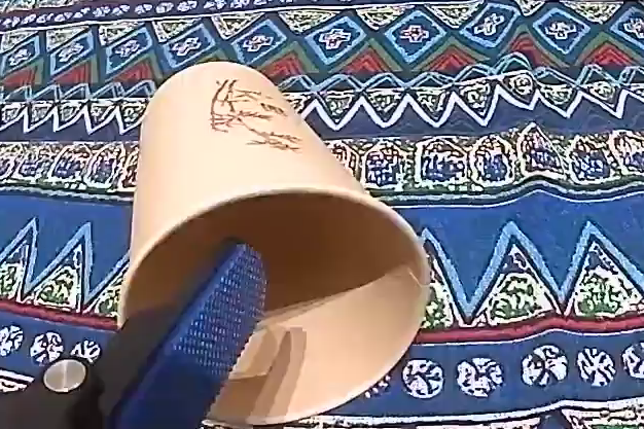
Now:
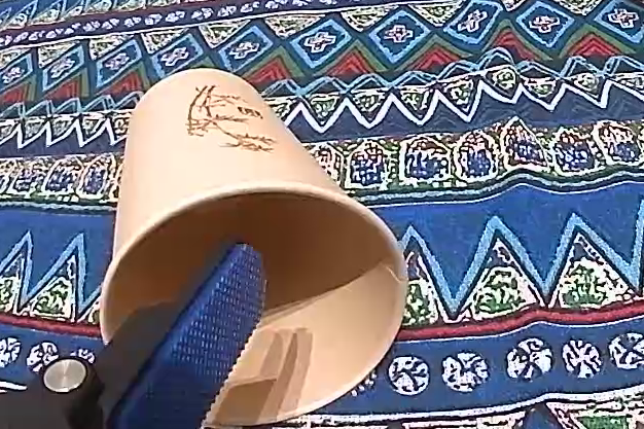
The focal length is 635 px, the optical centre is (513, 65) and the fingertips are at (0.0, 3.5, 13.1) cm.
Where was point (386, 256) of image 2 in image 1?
[409, 260]
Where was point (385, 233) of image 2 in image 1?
[410, 236]
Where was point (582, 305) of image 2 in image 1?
[597, 313]
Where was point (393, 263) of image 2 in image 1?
[415, 267]
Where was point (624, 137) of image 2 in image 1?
[640, 147]
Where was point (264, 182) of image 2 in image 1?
[293, 182]
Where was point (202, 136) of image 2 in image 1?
[226, 132]
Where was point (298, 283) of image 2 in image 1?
[315, 283]
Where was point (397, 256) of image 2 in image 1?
[420, 260]
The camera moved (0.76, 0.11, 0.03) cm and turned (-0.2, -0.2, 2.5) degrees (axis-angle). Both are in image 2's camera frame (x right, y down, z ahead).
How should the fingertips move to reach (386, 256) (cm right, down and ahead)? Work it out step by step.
Match in image 1: (409, 260)
Lens distortion: small
Corrected for the turn = (409, 260) rotated by (0.2, 0.2, -2.5) degrees = (420, 262)
Shift in x = 420 - 386 = 34 px
Pixels from centre = 420 - 513 = -93 px
Depth = (focal length × move right - pixels from centre × move ahead) / shift = (635 × 0.76 - (-93) × 0.03) / 34 = (482.6 - (-2.79)) / 34 = 485.39 / 34 = 14.3 cm
Right of the camera ≈ -3.0 cm
Down from the camera ≈ 4.5 cm
From the fingertips = (right, down, depth) - fingertips = (-3.0, 4.5, 14.3) - (0.0, 3.5, 13.1) = (-3.0, 1.0, 1.2) cm
Is that point where the fingertips would close? maybe
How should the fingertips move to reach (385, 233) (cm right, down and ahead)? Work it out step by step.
Match in image 1: (410, 236)
Lens distortion: small
Corrected for the turn = (410, 236) rotated by (0.2, 0.2, -2.5) degrees = (420, 238)
Shift in x = 420 - 385 = 35 px
Pixels from centre = 420 - 513 = -93 px
Depth = (focal length × move right - pixels from centre × move ahead) / shift = (635 × 0.76 - (-93) × 0.03) / 35 = (482.6 - (-2.79)) / 35 = 485.39 / 35 = 13.9 cm
Right of the camera ≈ -2.9 cm
Down from the camera ≈ 3.8 cm
From the fingertips = (right, down, depth) - fingertips = (-2.9, 3.8, 13.9) - (0.0, 3.5, 13.1) = (-2.9, 0.3, 0.8) cm
Is that point where the fingertips would close? maybe
